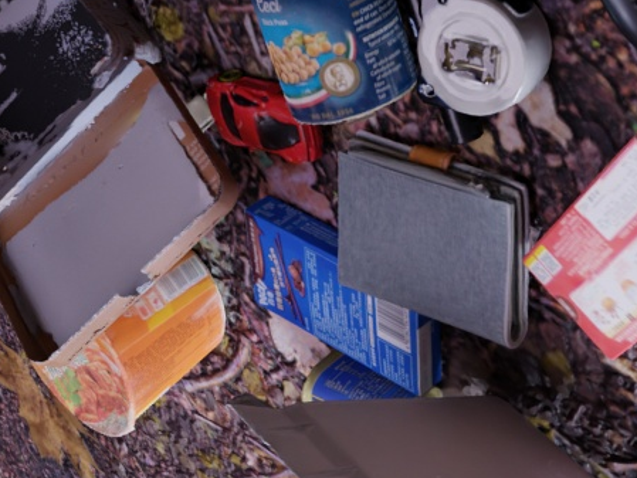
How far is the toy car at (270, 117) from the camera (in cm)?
83.6
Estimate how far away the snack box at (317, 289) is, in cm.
87.5
